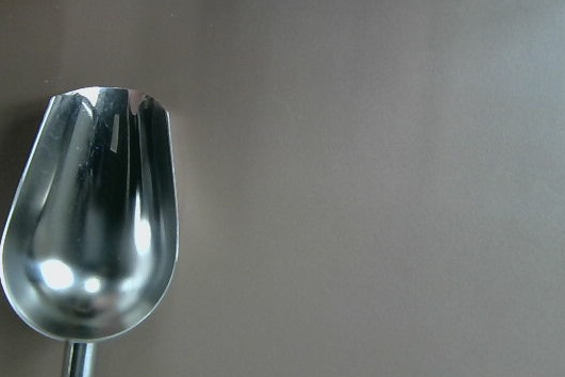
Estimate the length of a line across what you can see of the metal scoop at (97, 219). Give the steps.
Physical size ≈ 14.7 cm
Endpoints: (61, 339), (137, 92)
Apparent size = √((137 - 61)² + (339 - 92)²) = 258 px
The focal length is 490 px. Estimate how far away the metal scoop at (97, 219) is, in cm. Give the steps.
Distance from the camera = focal length · physical size / apparent size = 490 · 14.7 / 258 = 27.9 cm
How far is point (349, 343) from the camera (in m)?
0.329
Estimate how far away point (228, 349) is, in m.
0.322
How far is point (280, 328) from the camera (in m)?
0.325
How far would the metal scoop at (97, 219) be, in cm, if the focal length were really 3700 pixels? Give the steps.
Distance from the camera = focal length · physical size / apparent size = 3700 · 14.7 / 258 = 210.8 cm
